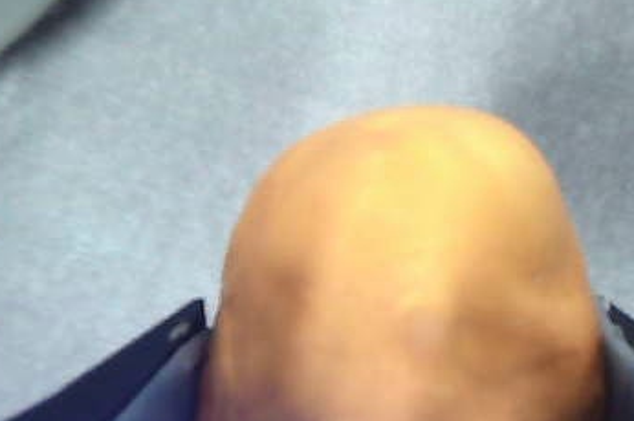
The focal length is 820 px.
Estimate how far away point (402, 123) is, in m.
0.121
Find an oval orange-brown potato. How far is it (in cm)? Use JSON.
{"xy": [404, 379], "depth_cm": 10.0}
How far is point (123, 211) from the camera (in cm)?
27.3
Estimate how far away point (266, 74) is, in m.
0.274
